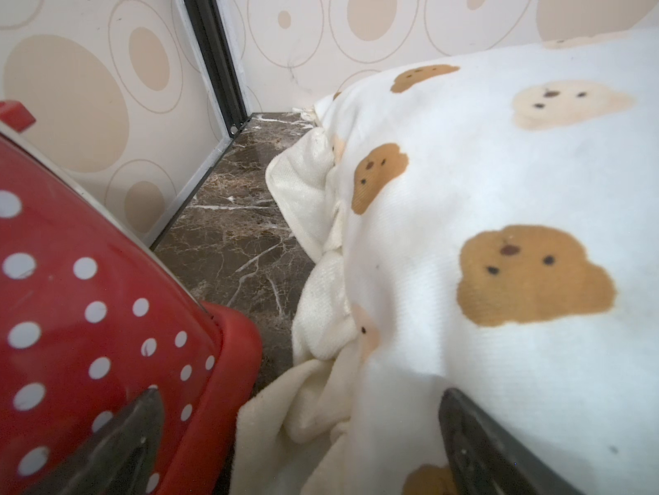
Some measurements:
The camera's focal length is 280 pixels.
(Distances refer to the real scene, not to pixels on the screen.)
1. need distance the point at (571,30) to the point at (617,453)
About 41.6cm.
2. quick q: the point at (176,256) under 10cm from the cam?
No.
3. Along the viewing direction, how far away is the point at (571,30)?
About 32.7cm.
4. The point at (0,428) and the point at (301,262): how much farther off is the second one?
About 16.8cm.
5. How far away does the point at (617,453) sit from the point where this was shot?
About 7.2cm.
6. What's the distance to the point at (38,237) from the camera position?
About 6.8cm.
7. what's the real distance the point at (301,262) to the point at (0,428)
About 18.0cm.
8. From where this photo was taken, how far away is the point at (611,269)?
About 8.9cm.
